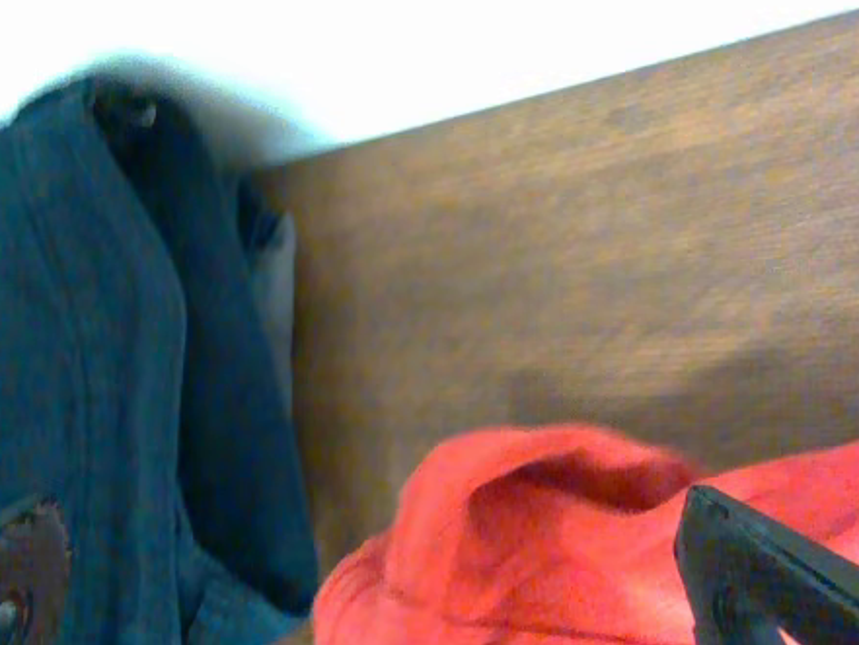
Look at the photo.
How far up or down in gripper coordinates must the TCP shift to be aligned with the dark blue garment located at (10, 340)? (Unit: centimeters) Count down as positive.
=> 2.9
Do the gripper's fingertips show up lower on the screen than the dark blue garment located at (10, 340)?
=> yes
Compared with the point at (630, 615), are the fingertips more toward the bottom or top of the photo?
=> top
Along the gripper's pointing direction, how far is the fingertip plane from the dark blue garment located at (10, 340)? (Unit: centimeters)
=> 10.6
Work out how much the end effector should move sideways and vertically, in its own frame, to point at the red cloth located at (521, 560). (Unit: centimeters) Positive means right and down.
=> [3.3, 4.2]
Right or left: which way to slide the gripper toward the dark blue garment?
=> left
